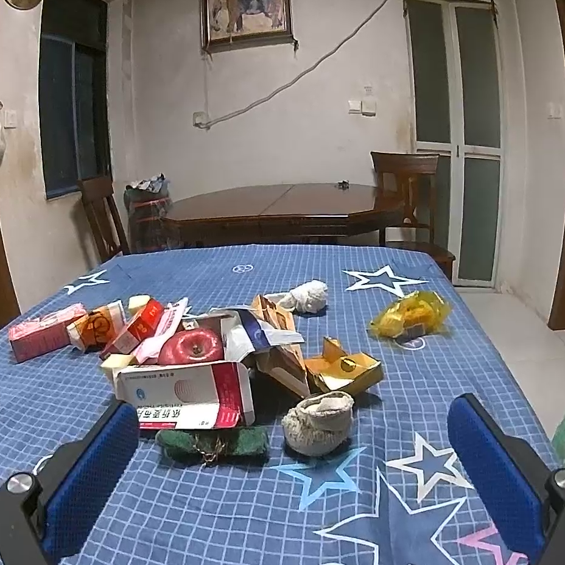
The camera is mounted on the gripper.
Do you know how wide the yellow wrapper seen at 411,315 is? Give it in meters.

0.052 m.

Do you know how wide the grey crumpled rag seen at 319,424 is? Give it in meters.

0.058 m.

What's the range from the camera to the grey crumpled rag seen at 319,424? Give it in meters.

0.281 m.

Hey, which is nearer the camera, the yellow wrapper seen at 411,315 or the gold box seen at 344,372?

The gold box.

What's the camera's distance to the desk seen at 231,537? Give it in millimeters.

220 mm.

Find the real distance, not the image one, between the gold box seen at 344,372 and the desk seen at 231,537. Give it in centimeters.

18.0 cm.

